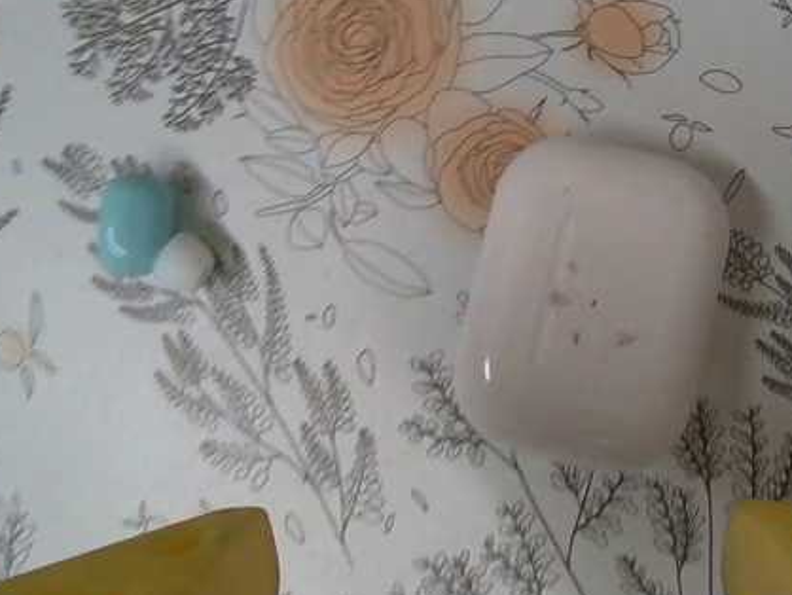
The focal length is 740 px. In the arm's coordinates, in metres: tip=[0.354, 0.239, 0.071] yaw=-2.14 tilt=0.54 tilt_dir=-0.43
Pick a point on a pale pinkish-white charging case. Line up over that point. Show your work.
Pale pinkish-white charging case: at (586, 332)
Going straight down, the gripper lands at: (521, 459)
Gap right in the picture ≈ 0.014 m
Gap up in the picture ≈ 0.025 m
Picture right, in the arm's axes = (cos(yaw), sin(yaw)) = (cos(-2.14), sin(-2.14)) = (-0.539, -0.842)
Picture up, in the arm's axes = (-sin(yaw), cos(yaw)) = (0.842, -0.539)
Move = gap right · picture right + gap up · picture up = 0.014 · (-0.539, -0.842) + 0.025 · (0.842, -0.539) = (0.014, -0.025) m
Goal = tip + move = (0.354, 0.239) + (0.014, -0.025) = (0.368, 0.214) m
Length of the move = √(0.014² + (-0.025)²) = 0.029 m
Lined up already (within 0.02 m)? 0.029 ≥ 0.02, so no
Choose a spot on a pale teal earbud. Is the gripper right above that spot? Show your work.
Pale teal earbud: at (143, 243)
Going straight down, the gripper lands at: (521, 459)
Gap right in the picture ≈ -0.074 m
Gap up in the picture ≈ 0.044 m
Picture right, in the arm's axes = (cos(yaw), sin(yaw)) = (cos(-2.14), sin(-2.14)) = (-0.539, -0.842)
Picture up, in the arm's axes = (-sin(yaw), cos(yaw)) = (0.842, -0.539)
Move = gap right · picture right + gap up · picture up = -0.074 · (-0.539, -0.842) + 0.044 · (0.842, -0.539) = (0.077, 0.039) m
Goal = tip + move = (0.354, 0.239) + (0.077, 0.039) = (0.431, 0.278) m
Length of the move = √(0.077² + 0.039²) = 0.086 m
Lined up (within 0.02 m)? 0.086 ≥ 0.02, so no
